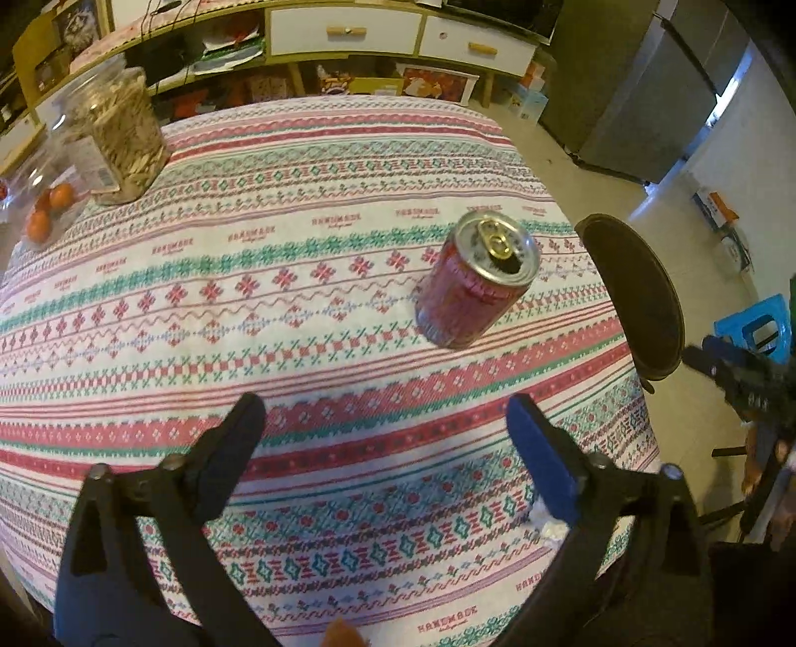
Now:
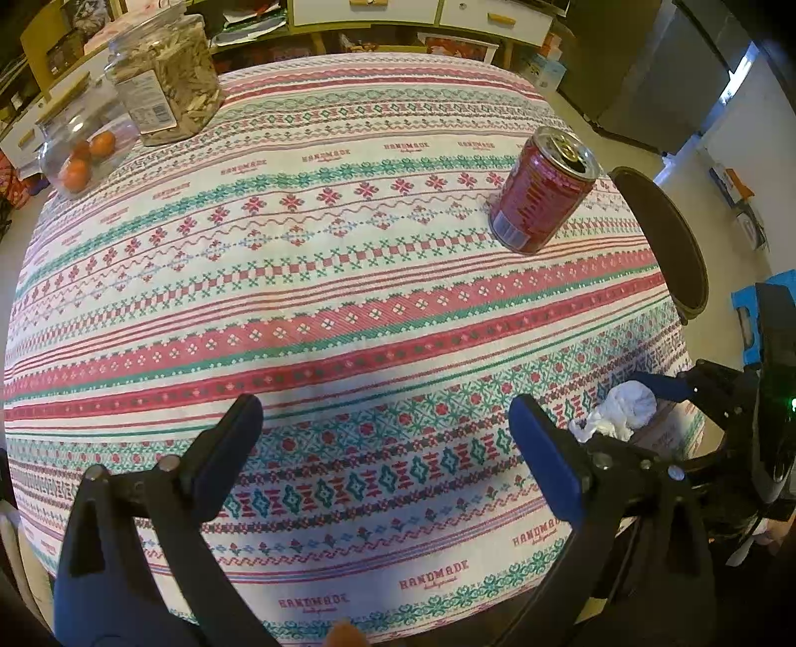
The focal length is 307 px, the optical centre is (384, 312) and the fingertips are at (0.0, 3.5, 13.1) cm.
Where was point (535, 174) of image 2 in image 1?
[453, 279]
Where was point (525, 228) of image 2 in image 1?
[447, 330]
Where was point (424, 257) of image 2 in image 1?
[335, 360]
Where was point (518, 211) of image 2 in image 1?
[437, 315]
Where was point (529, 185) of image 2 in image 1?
[447, 290]
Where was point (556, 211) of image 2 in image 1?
[483, 313]
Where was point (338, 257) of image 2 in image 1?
[249, 358]
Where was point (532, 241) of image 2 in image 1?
[461, 337]
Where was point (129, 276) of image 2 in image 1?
[76, 353]
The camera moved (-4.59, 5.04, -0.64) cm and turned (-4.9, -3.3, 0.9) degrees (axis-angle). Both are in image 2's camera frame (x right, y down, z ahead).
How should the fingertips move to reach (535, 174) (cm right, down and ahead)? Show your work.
Match in image 1: (453, 279)
Lens distortion: too large to triangulate
Depth by eye ≈ 14.9 cm
Right of the camera ≈ 8.7 cm
Down from the camera ≈ -8.0 cm
From the fingertips = (right, down, depth) - fingertips = (8.7, -8.0, 14.9) - (0.0, 3.5, 13.1) = (8.7, -11.5, 1.8) cm
If I closed now, would that point be between the fingertips? no
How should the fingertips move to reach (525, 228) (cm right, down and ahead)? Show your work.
Match in image 1: (447, 330)
Lens distortion: too large to triangulate
Depth by eye ≈ 18.5 cm
Right of the camera ≈ 9.4 cm
Down from the camera ≈ -5.6 cm
From the fingertips = (right, down, depth) - fingertips = (9.4, -5.6, 18.5) - (0.0, 3.5, 13.1) = (9.4, -9.1, 5.4) cm
If I closed now, would that point be between the fingertips? no
